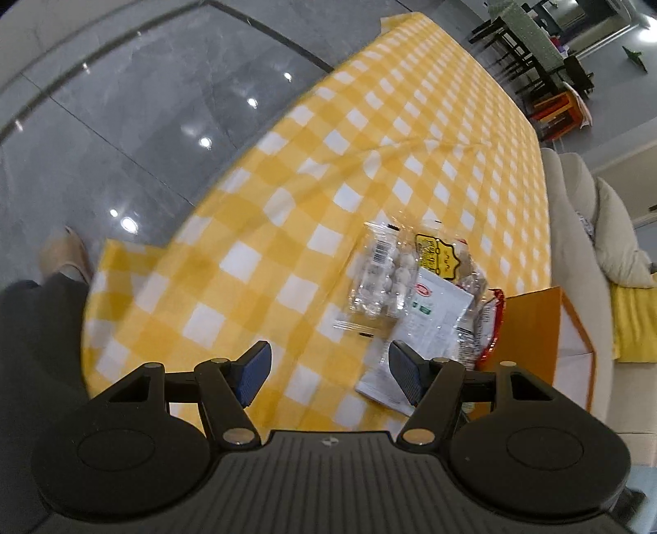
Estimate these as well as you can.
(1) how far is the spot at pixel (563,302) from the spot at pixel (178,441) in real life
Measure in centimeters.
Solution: 42
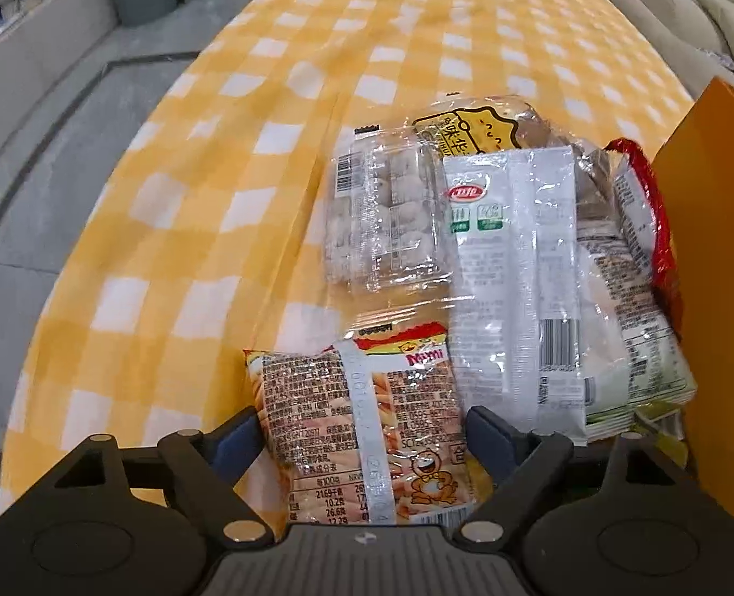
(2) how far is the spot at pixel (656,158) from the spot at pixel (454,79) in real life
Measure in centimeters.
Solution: 16
